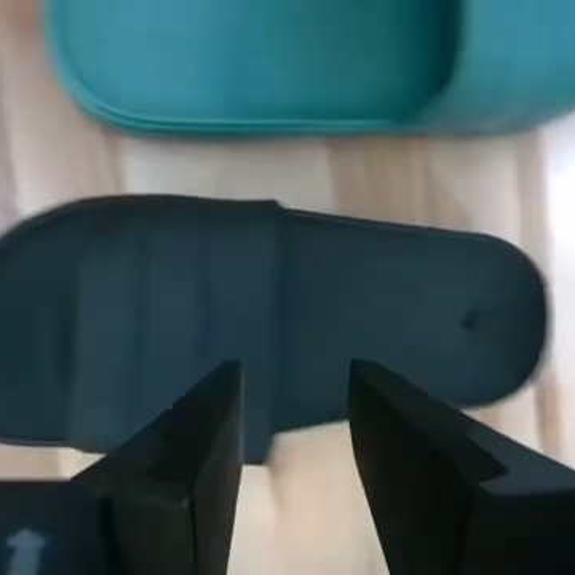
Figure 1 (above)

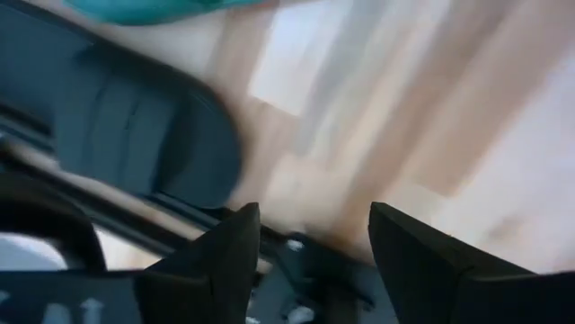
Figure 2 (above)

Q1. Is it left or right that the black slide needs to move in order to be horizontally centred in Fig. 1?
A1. right

